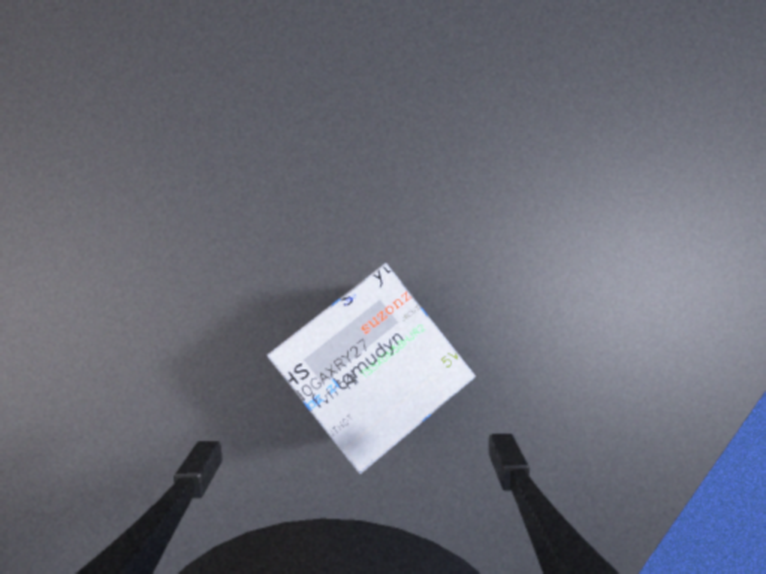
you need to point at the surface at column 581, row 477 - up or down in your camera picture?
down
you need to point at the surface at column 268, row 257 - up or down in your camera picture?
up
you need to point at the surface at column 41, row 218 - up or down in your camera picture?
up
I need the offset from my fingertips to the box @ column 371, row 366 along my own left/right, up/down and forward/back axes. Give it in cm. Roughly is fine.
right 0 centimeters, then up 1 centimeter, then forward 5 centimeters
